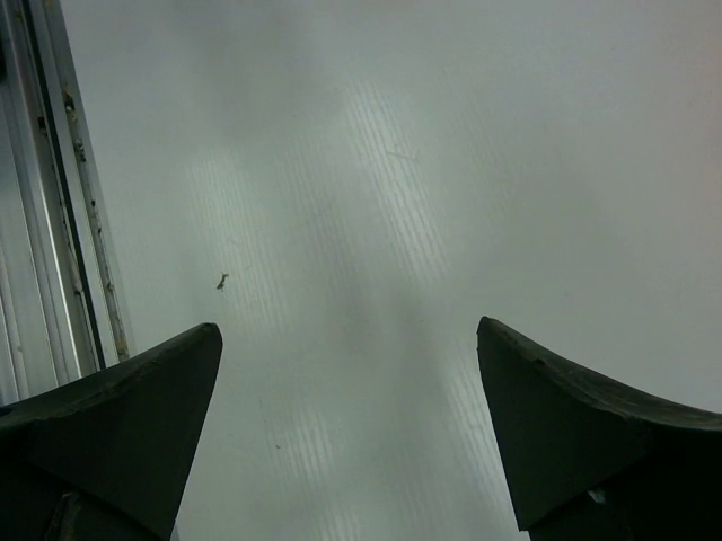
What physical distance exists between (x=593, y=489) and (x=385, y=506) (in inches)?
8.93

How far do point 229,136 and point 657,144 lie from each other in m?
0.292

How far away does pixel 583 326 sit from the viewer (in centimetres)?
27.8

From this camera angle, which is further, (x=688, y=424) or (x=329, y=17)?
(x=329, y=17)

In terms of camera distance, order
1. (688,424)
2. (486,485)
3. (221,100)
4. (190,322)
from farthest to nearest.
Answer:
(221,100), (190,322), (486,485), (688,424)

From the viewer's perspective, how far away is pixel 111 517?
8.5cm

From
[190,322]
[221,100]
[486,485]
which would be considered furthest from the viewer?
[221,100]

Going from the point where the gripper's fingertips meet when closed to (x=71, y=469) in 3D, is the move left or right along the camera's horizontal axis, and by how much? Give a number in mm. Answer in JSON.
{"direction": "left", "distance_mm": 44}

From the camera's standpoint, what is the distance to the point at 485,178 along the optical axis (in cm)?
29.8

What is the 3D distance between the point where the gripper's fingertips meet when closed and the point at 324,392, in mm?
151

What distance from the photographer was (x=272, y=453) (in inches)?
11.21

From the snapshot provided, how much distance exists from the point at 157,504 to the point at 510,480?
0.089m

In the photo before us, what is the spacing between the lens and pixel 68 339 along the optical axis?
0.309m

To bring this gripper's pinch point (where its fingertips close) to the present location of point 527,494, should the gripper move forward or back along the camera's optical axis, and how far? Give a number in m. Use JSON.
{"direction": "back", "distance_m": 0.044}

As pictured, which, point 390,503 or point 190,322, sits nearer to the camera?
point 390,503

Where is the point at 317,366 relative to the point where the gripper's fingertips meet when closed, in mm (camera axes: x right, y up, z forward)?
(-24, -41, 141)

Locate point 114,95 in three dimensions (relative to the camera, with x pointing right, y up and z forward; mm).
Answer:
(-189, 136, 335)

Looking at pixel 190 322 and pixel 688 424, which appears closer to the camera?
pixel 688 424

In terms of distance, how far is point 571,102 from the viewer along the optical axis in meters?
0.300

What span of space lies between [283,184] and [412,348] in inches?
5.63

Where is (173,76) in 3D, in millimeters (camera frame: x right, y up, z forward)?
(-143, 149, 333)

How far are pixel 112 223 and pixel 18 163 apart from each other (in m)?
0.093

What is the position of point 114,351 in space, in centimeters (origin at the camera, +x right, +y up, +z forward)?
(-17.2, -5.3, 30.6)

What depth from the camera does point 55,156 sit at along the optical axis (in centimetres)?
33.4

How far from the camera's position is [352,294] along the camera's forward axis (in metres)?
0.295

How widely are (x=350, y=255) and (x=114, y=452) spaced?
8.73 inches

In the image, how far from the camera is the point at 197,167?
320mm
